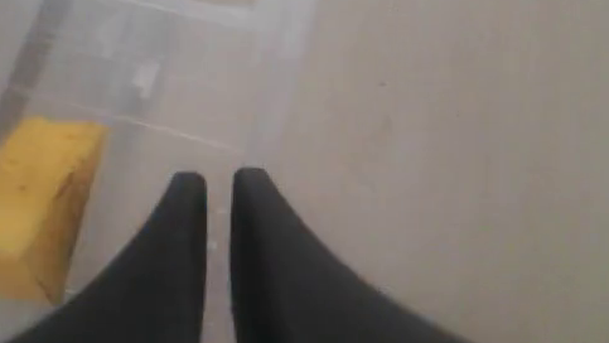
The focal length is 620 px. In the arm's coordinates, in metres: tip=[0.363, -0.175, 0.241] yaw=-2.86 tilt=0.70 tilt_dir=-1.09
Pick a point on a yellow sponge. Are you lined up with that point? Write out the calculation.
Yellow sponge: pixel (5, 238)
Going straight down, the gripper lands at: (287, 280)
Gap right in the image ~ -0.081 m
Gap up in the image ~ 0.009 m
Image right, in the arm's axes = (cos(yaw), sin(yaw)) = (cos(-2.86), sin(-2.86)) = (-0.961, -0.278)
Image up, in the arm's axes = (-sin(yaw), cos(yaw)) = (0.278, -0.961)
Move = gap right * image right + gap up * image up = -0.081 * (-0.961, -0.278) + 0.009 * (0.278, -0.961) = (0.080, 0.014) m
Goal = tip + move = (0.363, -0.175) + (0.080, 0.014) = (0.443, -0.161) m
Length of the move = sqrt(0.080**2 + 0.014**2) = 0.081 m
Lined up (within 0.02 m)? 0.081 >= 0.02, so no
